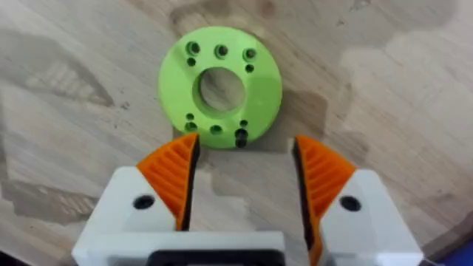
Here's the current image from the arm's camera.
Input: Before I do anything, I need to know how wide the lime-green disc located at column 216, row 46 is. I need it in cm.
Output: 8.7
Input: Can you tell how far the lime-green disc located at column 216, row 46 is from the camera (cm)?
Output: 18.2
